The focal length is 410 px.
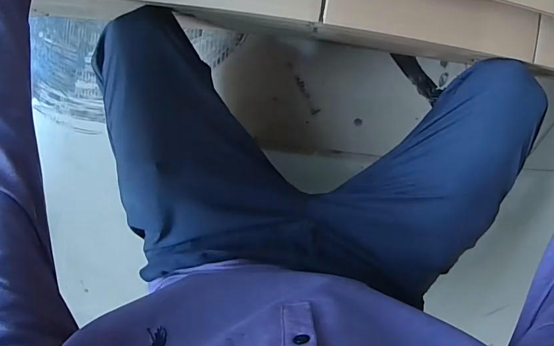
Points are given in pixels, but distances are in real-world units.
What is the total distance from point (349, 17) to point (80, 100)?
56.4 cm

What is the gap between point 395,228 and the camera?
465mm

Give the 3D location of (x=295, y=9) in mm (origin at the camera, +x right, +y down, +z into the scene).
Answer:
(19, -190, 446)

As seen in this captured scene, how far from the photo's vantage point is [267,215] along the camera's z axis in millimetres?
490

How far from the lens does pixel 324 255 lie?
46.6 cm

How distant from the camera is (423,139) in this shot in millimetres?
497

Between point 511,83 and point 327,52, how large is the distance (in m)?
0.346

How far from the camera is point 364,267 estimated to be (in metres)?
0.465

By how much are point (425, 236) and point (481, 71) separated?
9.14 inches

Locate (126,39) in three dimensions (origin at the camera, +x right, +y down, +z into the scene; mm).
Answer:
(-199, -163, 480)

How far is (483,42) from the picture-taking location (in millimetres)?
455

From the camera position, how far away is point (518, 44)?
44.8 centimetres

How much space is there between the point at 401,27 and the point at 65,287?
2.988 feet

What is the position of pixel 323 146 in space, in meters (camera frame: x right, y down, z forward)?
(0.087, -0.049, 0.750)

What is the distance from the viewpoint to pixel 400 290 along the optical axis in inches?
18.96

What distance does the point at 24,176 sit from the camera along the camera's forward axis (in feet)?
0.910
